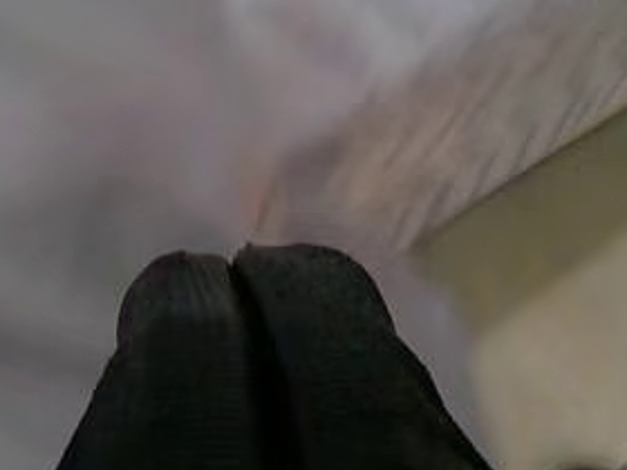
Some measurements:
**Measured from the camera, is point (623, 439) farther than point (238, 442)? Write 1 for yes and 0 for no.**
1

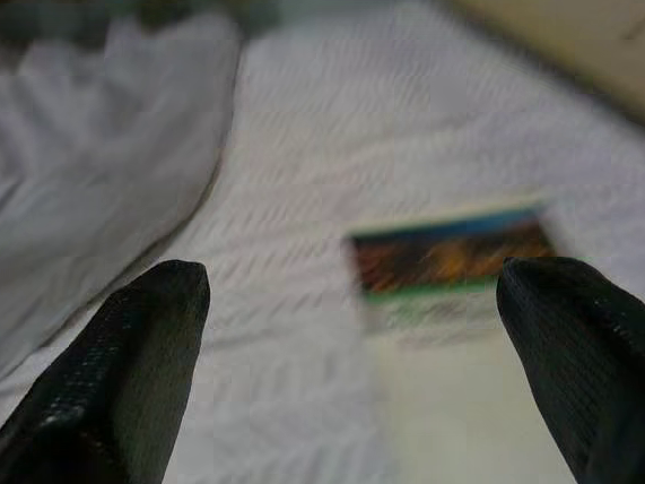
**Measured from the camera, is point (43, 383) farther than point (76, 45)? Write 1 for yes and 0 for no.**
0

